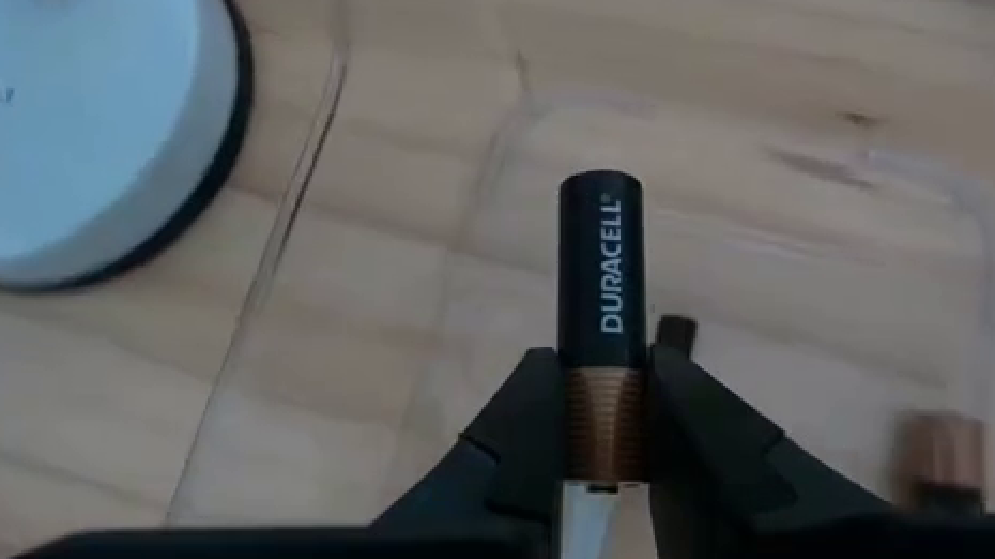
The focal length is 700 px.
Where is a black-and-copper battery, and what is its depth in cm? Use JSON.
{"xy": [600, 328], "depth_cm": 10.2}
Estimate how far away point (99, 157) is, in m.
0.186
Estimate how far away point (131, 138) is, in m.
0.187
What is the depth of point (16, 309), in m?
0.213
